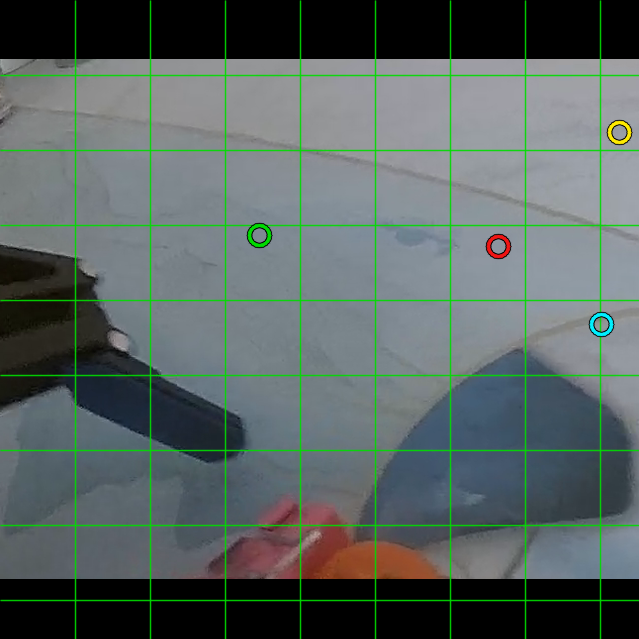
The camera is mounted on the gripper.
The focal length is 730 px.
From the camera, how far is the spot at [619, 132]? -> 35.6cm
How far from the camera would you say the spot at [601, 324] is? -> 25.6cm
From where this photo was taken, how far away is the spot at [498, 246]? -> 29.6cm
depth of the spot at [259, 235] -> 32.3cm
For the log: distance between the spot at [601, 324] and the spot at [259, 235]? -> 15.0cm
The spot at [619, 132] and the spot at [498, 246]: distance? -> 12.2cm
